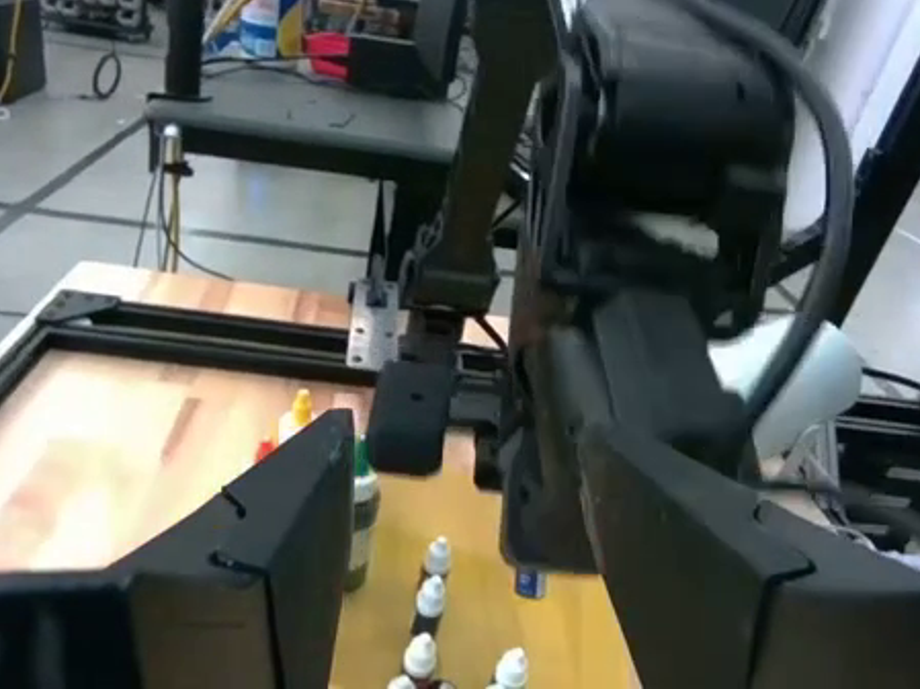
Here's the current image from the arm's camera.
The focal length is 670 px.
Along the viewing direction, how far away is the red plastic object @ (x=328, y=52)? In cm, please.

117.2 cm

